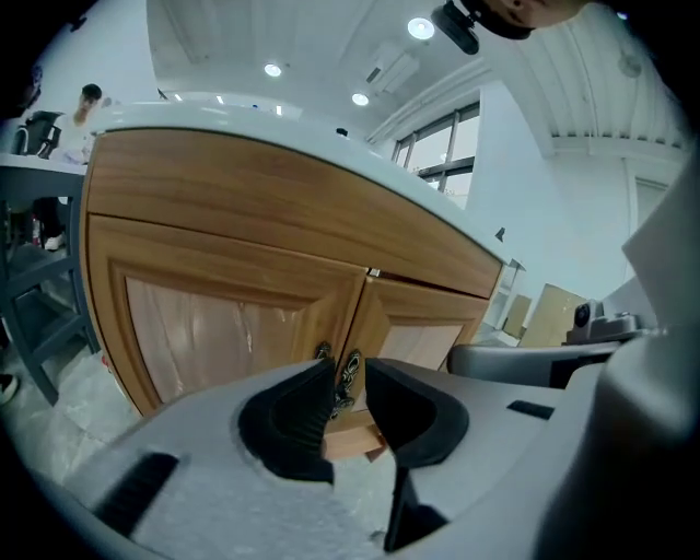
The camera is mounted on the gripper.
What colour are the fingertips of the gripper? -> Black
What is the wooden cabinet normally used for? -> Storing things
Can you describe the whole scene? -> A gripper with black fingertips is in front of a low piece of furniture with two doors and a pale top, in a bright indoor room. A person is at the left in the background, and part of another person's head shows at the top. Round ceiling lights are on and there is a window further back.
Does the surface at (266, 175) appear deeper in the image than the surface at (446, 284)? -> No.
